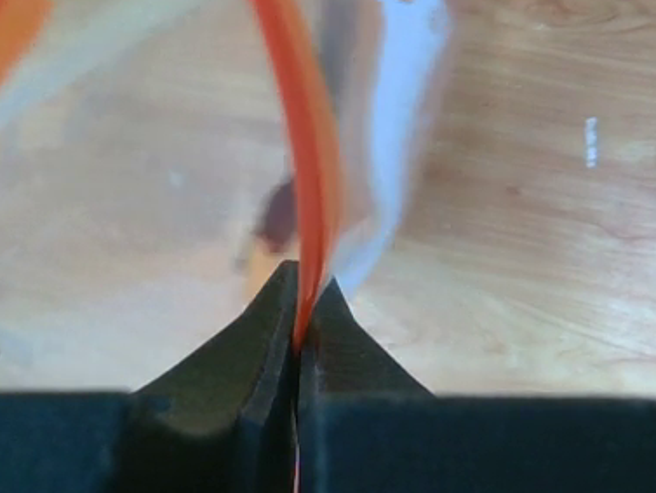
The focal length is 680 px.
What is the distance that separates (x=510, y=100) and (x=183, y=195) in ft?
0.70

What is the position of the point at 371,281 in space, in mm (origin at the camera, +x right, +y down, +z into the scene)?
(26, 20, 406)

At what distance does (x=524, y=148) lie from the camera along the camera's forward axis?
366 millimetres

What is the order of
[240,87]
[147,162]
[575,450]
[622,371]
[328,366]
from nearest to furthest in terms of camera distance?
[575,450], [328,366], [622,371], [240,87], [147,162]

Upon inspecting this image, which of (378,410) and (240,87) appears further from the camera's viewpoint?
(240,87)

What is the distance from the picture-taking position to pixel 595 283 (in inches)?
14.41

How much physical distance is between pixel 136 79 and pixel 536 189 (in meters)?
0.26

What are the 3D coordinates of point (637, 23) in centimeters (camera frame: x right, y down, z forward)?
(16.0, -11.5, 33.9)

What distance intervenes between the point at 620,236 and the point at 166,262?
279 millimetres

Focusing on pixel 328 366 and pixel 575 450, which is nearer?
pixel 575 450

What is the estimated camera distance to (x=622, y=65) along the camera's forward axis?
34.4 cm

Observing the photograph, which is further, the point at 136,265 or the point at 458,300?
the point at 136,265

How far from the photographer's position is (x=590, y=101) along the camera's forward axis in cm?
35.2

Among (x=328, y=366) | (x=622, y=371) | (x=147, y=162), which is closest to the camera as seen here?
(x=328, y=366)

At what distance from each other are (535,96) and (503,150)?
3.3 centimetres

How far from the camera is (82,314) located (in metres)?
0.48

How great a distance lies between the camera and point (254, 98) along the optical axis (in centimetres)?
41.0

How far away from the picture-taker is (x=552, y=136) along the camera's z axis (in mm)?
361

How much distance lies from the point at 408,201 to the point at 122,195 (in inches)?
7.65

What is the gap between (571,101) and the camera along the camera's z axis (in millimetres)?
355

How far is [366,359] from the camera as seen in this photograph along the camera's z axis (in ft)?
0.31

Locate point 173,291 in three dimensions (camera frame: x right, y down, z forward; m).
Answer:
(-0.103, 0.029, 0.454)

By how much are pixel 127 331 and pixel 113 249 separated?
57 millimetres
